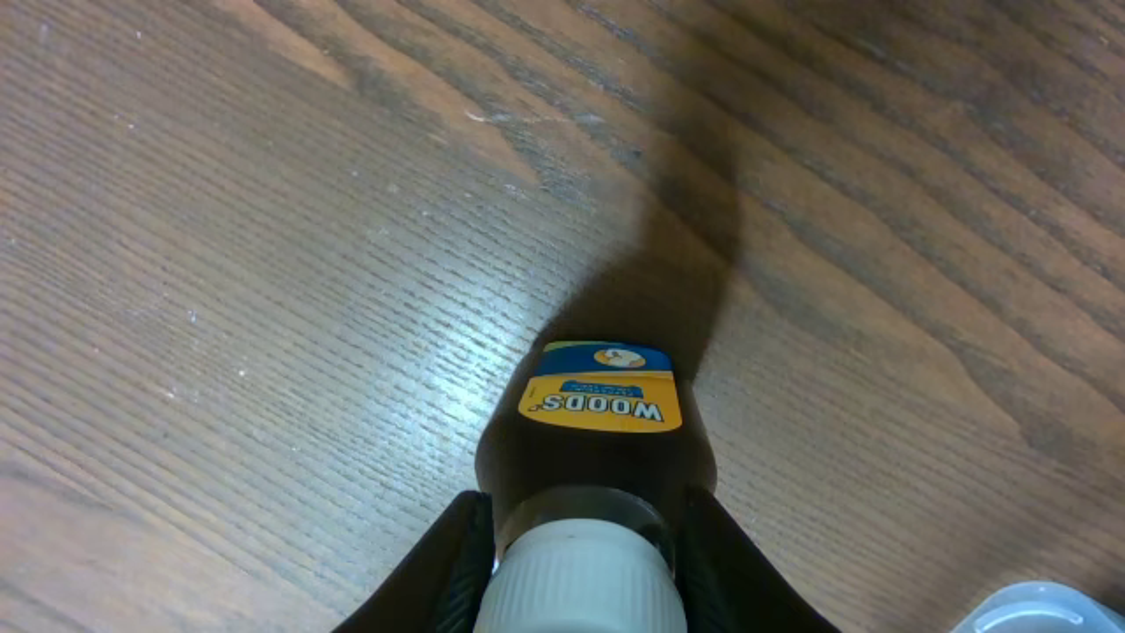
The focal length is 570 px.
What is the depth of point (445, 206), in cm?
16.8
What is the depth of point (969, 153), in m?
0.148
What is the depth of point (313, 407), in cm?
19.1
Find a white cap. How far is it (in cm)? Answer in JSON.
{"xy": [584, 577], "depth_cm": 7.4}
